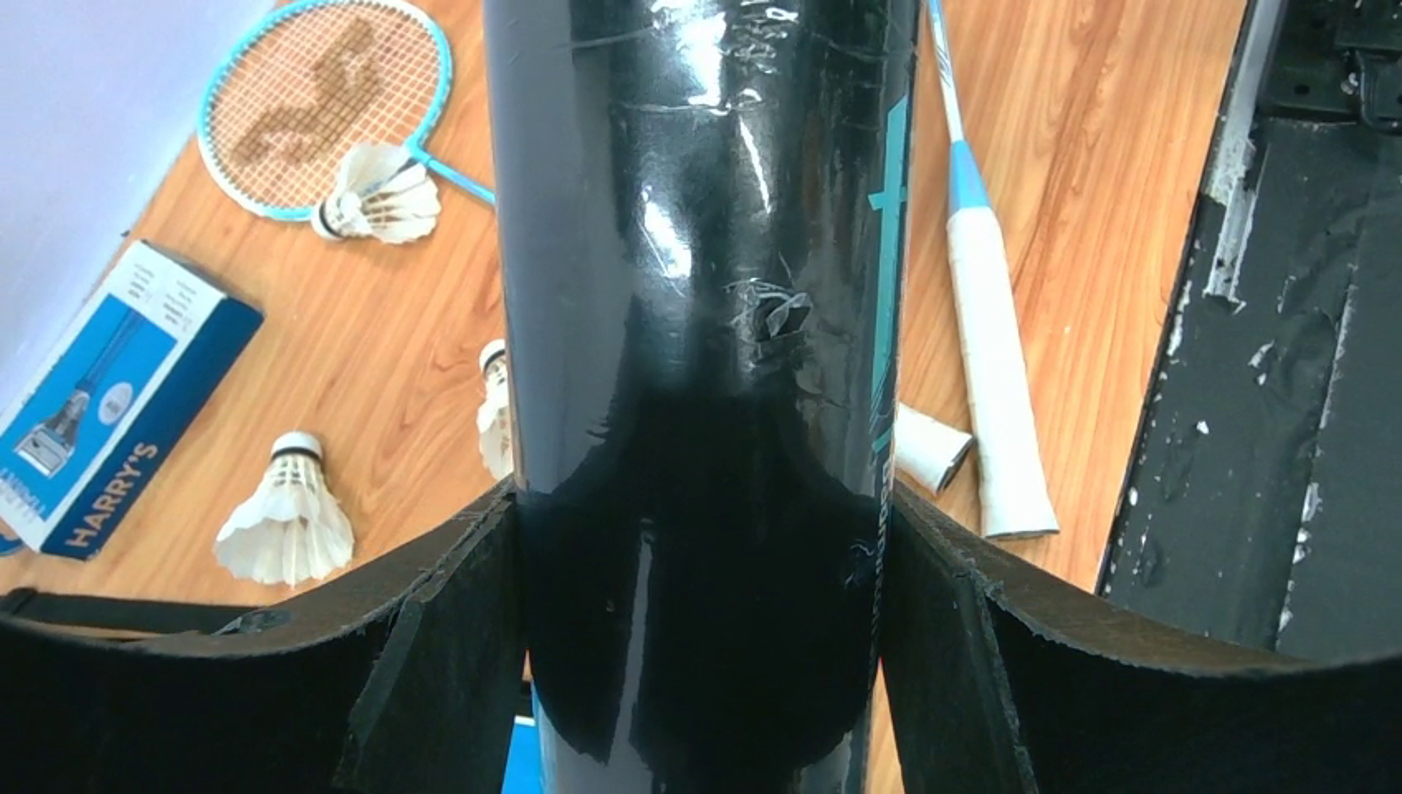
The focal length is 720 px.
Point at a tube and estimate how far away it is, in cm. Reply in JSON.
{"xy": [703, 116], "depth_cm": 8.2}
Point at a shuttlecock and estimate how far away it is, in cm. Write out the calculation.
Position in the image: (285, 541)
Opposite edges: (253, 493), (351, 554)
Size in pixels = sqrt((351 - 253)^2 + (554 - 493)^2) = 115 px
Real size: about 5.9 cm
Depth = focal length * real size / size in pixels = 720 * 5.9 / 115 = 36.9 cm
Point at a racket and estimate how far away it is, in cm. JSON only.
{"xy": [333, 81], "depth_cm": 53.9}
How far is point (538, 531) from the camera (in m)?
0.11
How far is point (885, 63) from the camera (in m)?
0.09
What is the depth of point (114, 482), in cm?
44.4
